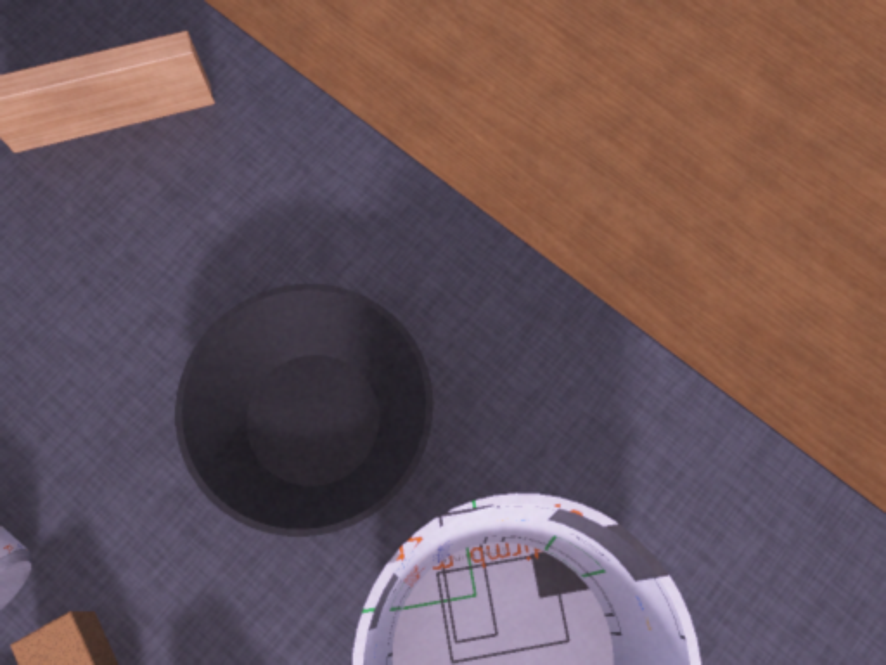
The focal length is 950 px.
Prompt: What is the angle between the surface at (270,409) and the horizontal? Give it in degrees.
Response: 0

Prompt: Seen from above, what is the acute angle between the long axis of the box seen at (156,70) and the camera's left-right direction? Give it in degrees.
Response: 16

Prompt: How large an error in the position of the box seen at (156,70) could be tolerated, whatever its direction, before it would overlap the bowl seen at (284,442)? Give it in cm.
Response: 14.9

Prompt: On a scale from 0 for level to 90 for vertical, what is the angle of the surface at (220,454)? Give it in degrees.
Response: 54

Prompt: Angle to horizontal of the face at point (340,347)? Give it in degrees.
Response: 53

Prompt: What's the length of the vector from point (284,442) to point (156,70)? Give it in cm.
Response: 23.3

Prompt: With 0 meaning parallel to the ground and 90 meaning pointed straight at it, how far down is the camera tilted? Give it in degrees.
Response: 73

